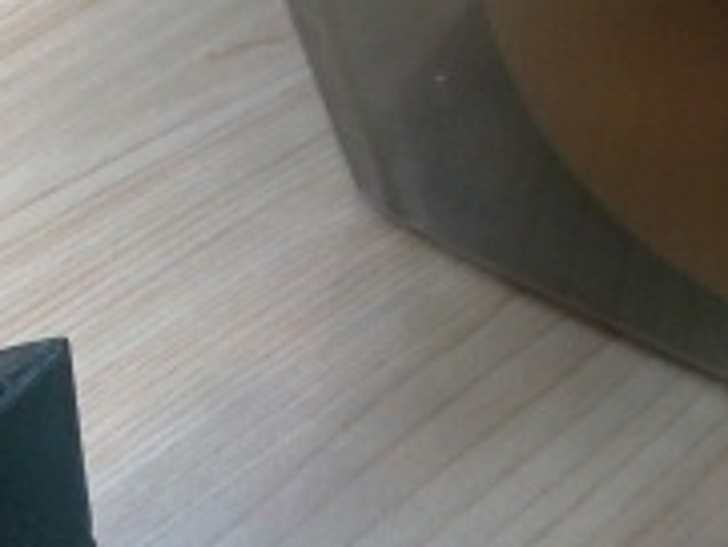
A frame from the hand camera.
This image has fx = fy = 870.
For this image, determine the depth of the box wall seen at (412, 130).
The depth is 150 mm.
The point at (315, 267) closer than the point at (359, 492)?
No.
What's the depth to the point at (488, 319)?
Estimated at 166 mm.
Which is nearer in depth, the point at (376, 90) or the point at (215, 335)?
The point at (376, 90) is closest.
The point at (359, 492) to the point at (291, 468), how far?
approx 13 mm
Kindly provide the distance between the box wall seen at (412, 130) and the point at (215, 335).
It comes to 57 mm.
